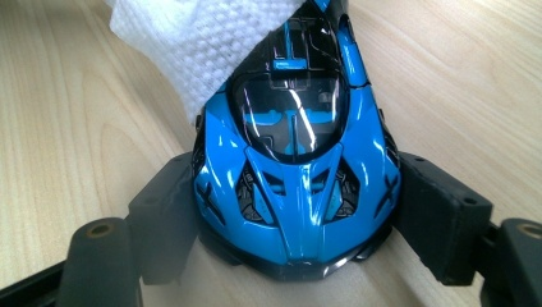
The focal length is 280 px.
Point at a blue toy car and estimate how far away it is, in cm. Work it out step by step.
Position in the image: (295, 160)
Edges: (250, 53), (326, 274)
Size in the image = sqrt((326 - 250)^2 + (274 - 53)^2) = 234 px
Real size: about 6.8 cm
Depth = focal length * real size / size in the image = 280 * 6.8 / 234 = 8.1 cm
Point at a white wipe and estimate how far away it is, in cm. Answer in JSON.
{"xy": [196, 35], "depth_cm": 9.6}
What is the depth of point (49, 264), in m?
0.097
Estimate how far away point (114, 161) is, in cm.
11.8
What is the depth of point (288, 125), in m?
0.079
